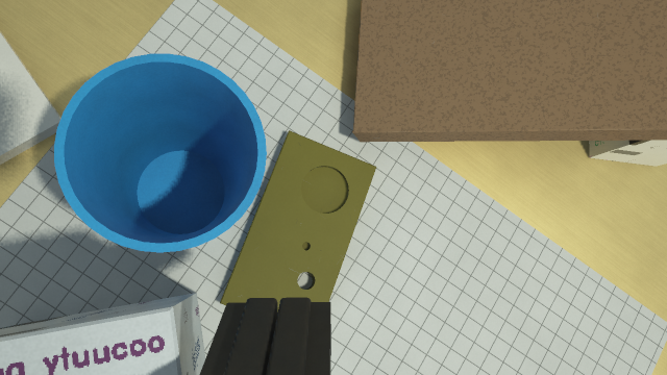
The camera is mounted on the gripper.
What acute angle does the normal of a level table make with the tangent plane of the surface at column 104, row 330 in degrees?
around 90 degrees
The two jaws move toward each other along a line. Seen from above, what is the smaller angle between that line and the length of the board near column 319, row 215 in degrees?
around 69 degrees
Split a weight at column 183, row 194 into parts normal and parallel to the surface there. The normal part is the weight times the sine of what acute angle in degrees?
around 90 degrees
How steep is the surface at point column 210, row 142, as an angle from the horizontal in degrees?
around 84 degrees
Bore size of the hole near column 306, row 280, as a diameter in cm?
around 1 cm
